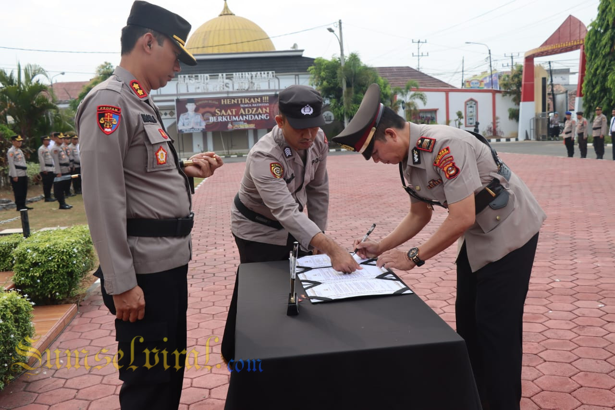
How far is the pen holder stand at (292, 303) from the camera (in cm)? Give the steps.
Edges: (292, 294), (292, 316)
Real size ≈ 8.0 cm
Size in pixels = 316 − 294 = 22 px
Focal length ≈ 500 px
Depth = focal length × real size / size in pixels = 500 × 8.0 / 22 = 181.8 cm
